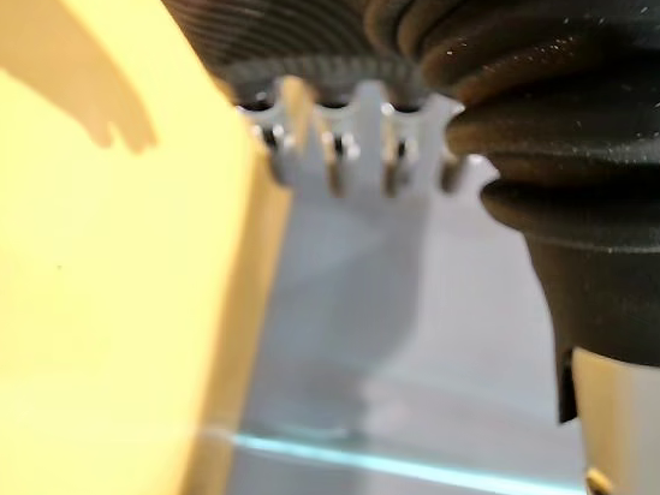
What's the depth of the point at (343, 115) in this frame?
Around 0.135 meters.
Checking: how far is the point at (167, 118) from my camera right now?
0.205 meters.
Please identify which of the point at (112, 194) and the point at (373, 316) is nearest the camera.
The point at (112, 194) sits closer.
Need depth of the point at (319, 47) from the camera.
I'd estimate 0.088 meters.
